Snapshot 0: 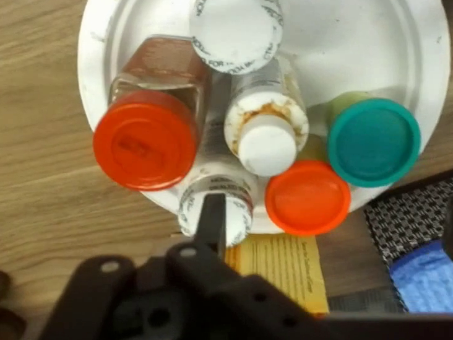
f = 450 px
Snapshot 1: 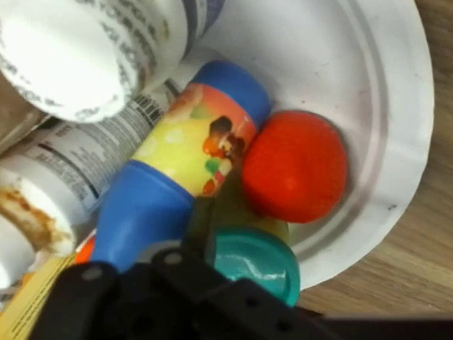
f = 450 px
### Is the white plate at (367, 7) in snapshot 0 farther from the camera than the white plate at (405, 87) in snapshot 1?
Yep.

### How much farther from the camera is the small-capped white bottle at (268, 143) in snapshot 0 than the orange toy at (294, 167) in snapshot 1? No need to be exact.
0.03 m.

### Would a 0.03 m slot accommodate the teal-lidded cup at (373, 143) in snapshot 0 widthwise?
Nope.

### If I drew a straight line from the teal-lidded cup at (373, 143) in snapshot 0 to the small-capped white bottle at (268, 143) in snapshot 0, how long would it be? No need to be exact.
0.08 m.

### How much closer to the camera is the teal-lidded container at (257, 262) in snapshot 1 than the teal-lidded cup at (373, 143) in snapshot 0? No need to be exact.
0.08 m.

